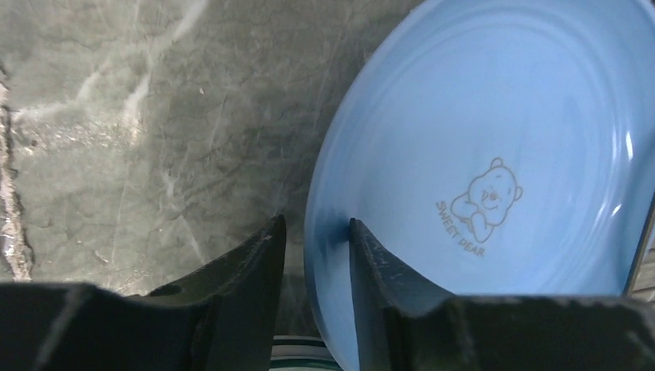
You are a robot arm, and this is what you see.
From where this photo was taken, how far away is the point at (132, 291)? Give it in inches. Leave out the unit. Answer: 6.0
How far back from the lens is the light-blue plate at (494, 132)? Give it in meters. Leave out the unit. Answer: 0.163
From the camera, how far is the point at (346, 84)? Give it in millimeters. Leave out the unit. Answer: 159
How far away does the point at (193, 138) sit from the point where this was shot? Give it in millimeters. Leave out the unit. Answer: 144
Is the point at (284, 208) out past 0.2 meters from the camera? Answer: no
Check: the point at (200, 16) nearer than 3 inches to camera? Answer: no
